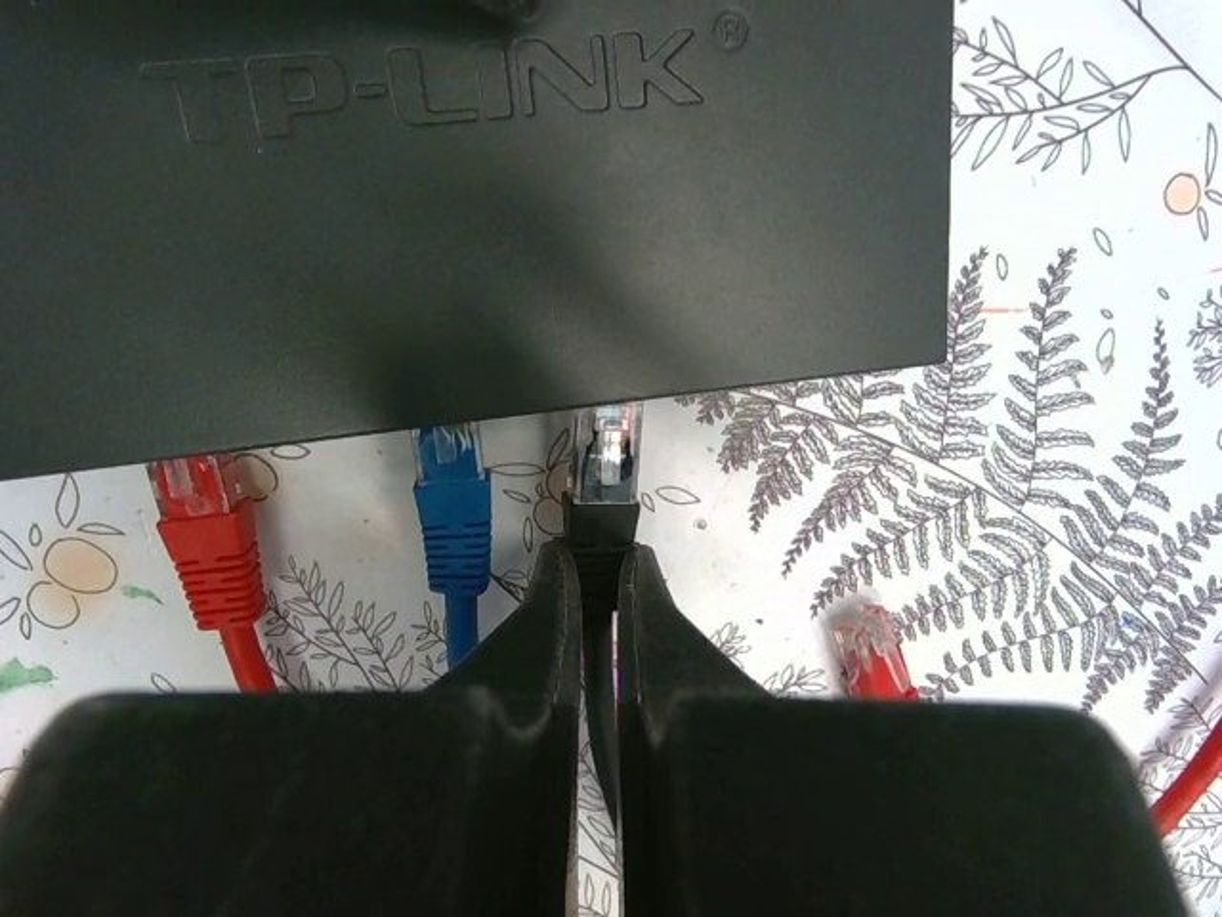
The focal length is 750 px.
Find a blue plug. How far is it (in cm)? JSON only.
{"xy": [453, 507], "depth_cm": 13.7}
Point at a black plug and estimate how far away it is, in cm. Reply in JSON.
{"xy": [606, 459], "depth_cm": 13.6}
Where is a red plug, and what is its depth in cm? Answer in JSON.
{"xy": [201, 526], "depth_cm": 13.0}
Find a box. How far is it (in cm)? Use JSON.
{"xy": [478, 211], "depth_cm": 11.1}
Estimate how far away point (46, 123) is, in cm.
10.0
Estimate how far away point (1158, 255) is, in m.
0.16
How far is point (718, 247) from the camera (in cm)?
11.7
